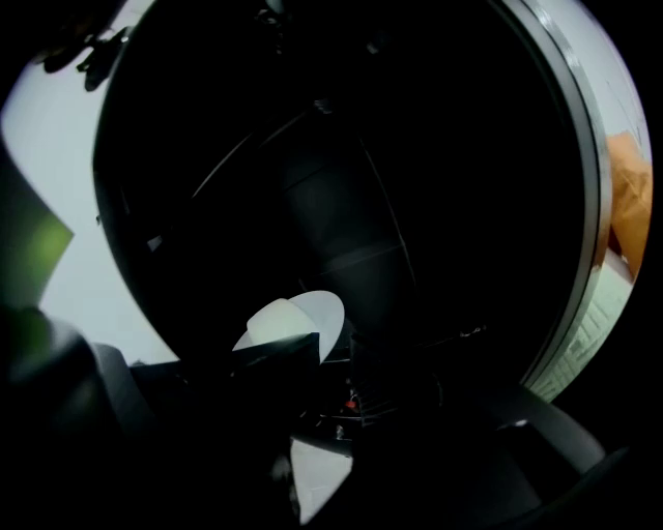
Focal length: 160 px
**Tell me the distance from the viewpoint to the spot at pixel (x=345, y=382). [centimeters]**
38.8

